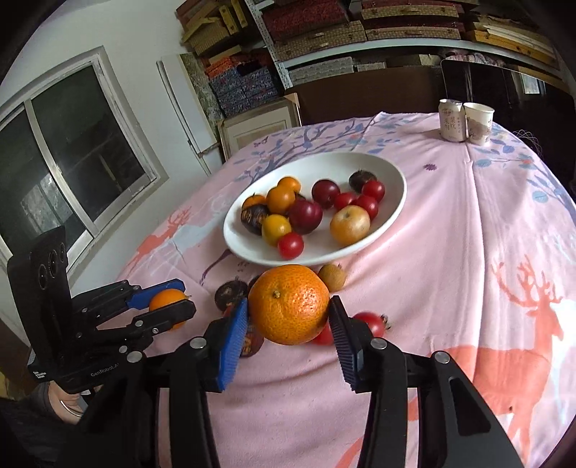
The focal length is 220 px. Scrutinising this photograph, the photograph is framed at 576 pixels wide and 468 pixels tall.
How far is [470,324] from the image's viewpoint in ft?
0.421

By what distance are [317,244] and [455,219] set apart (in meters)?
0.175

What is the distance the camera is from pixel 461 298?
14.8 centimetres

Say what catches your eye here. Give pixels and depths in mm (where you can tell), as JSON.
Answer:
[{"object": "pink desk", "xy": [468, 252], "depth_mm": 175}, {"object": "white oval plate", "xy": [392, 202]}, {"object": "large dimpled orange mandarin", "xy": [289, 304], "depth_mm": 112}]

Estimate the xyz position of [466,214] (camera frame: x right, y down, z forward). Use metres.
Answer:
(0.220, -0.039, 0.208)

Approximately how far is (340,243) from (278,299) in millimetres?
131

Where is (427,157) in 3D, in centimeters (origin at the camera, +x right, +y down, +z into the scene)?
(25.2, -16.0, 32.6)

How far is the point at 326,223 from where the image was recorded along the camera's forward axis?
278 millimetres

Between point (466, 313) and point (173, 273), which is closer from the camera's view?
point (466, 313)

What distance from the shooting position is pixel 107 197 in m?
1.021

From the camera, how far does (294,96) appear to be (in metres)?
1.099

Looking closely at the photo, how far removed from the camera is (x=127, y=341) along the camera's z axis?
4.39 inches

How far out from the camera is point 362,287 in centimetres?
20.2

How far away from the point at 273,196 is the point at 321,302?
187 millimetres

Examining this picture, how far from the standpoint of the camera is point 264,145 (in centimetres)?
66.7

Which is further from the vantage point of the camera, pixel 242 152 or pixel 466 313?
pixel 242 152

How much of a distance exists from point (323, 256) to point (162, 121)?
4.970 ft
